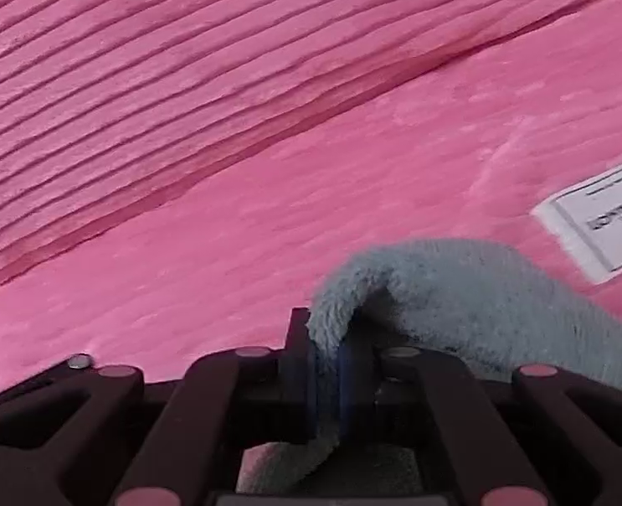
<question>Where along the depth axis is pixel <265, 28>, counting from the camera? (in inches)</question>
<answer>Roughly 19.5in from the viewpoint.</answer>
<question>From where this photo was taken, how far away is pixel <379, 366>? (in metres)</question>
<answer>Approximately 0.103m.</answer>
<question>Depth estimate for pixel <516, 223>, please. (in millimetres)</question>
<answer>307mm.</answer>
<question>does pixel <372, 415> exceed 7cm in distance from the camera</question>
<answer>Yep</answer>
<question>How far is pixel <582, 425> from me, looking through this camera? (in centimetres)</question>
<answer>It's roughly 6.9cm from the lens.</answer>
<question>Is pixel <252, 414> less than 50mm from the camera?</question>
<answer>Nope</answer>
